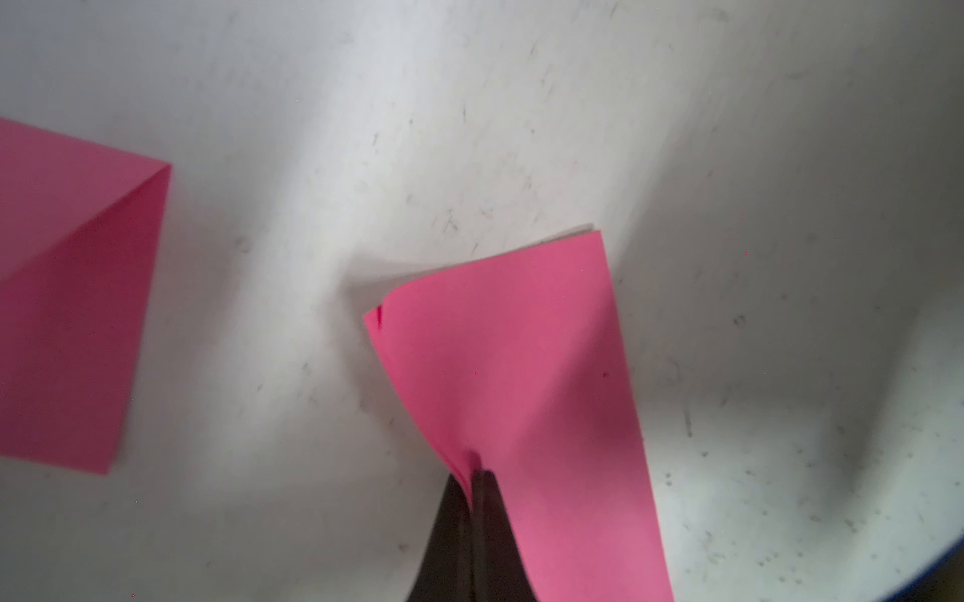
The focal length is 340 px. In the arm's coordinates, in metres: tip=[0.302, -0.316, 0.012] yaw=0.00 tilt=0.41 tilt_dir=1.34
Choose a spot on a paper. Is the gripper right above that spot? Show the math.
Paper: pixel (82, 193)
Spot straight below the gripper: (476, 484)
Error right in the picture ≈ -0.089 m
Error up in the picture ≈ 0.074 m
Picture right, in the arm's axes = (cos(yaw), sin(yaw)) = (cos(0.00), sin(0.00)) = (1.000, 0.000)
Picture up, in the arm's axes = (-sin(yaw), cos(yaw)) = (0.000, 1.000)
Move = error right × picture right + error up × picture up = -0.089 × (1.000, 0.000) + 0.074 × (0.000, 1.000) = (-0.089, 0.074) m
Goal = tip + move = (0.302, -0.316) + (-0.089, 0.074) = (0.213, -0.242) m
Distance to move = √((-0.089)² + 0.074²) = 0.116 m
Lined up (within 0.02 m)? 0.116 ≥ 0.02, so no
